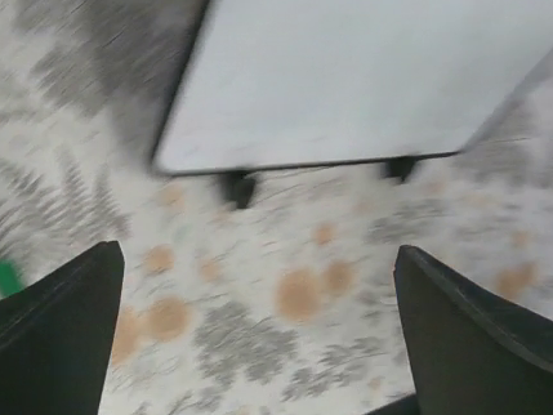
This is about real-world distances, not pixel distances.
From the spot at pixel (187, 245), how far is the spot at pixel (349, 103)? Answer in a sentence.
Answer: Between the spot at pixel (187, 245) and the spot at pixel (349, 103), the distance is 6 inches.
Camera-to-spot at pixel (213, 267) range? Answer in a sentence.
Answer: The camera sees the spot at pixel (213, 267) at a depth of 15 inches.
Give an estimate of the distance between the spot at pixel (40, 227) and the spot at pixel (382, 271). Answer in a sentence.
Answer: The segment joining the spot at pixel (40, 227) and the spot at pixel (382, 271) has a length of 11 inches.
